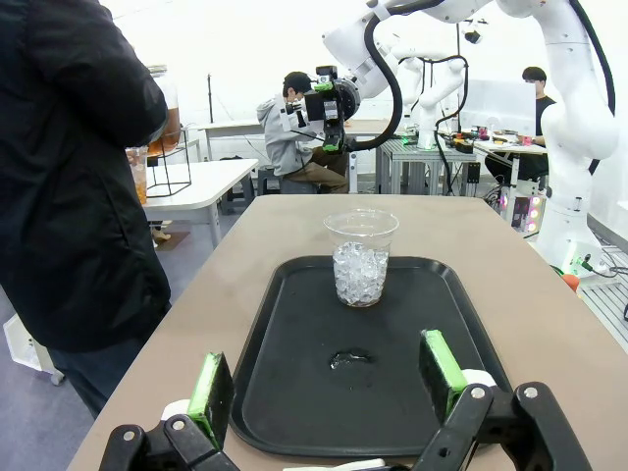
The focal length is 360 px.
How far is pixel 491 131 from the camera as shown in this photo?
90.04 inches

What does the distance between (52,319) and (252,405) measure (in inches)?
12.56

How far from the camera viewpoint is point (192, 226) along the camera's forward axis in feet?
10.485

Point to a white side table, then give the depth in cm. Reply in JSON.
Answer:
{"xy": [196, 182], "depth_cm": 106.4}

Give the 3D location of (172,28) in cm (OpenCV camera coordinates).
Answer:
(-165.2, -246.4, 337.8)

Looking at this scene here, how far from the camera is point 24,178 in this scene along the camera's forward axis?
318mm

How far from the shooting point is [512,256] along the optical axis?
56.3 cm

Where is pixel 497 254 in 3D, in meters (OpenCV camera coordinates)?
(0.325, 0.023, 0.574)

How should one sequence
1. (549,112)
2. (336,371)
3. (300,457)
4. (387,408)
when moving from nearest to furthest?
(300,457) → (387,408) → (336,371) → (549,112)

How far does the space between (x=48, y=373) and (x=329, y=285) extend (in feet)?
5.493

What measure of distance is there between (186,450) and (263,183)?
3426 mm

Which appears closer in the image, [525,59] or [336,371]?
[336,371]

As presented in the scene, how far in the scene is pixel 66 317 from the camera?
1.294 feet

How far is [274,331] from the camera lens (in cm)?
41.2

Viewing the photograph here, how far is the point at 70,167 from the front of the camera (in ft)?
1.215

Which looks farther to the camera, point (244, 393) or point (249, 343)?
point (249, 343)

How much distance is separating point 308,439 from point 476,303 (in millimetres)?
298

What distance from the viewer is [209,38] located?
11.102 ft
